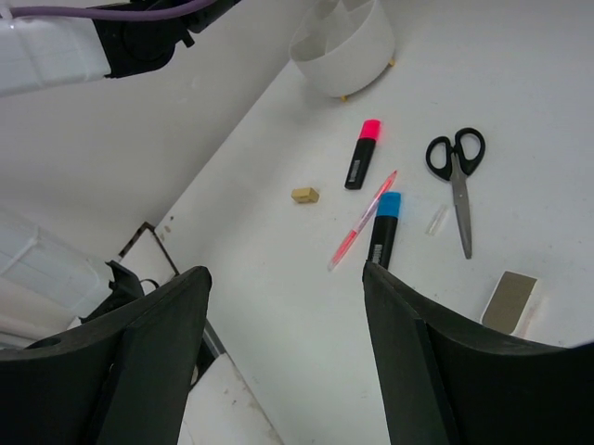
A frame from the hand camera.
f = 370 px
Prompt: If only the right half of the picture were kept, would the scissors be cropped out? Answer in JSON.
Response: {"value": "no"}

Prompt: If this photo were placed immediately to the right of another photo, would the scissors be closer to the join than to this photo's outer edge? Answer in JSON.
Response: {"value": "no"}

